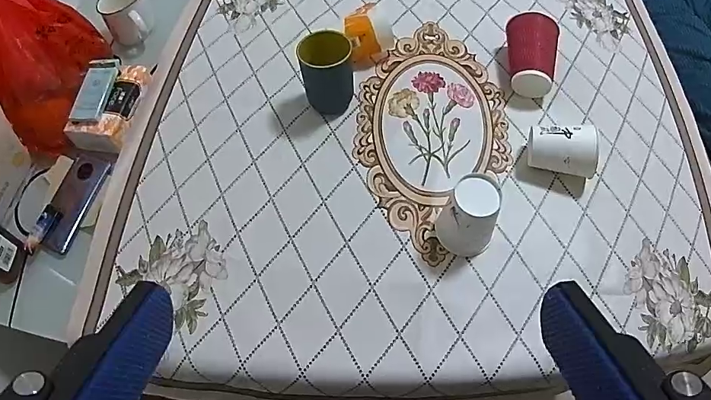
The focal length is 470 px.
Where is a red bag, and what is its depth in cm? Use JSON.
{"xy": [28, 44], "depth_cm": 57.7}
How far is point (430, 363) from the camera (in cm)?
46.9
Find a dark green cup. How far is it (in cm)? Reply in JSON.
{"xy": [325, 72], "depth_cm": 58.4}
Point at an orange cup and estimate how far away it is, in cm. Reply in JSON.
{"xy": [365, 33], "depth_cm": 66.8}
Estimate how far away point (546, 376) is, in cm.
45.2
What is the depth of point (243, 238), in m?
0.565
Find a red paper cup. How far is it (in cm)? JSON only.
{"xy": [532, 53], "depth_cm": 62.9}
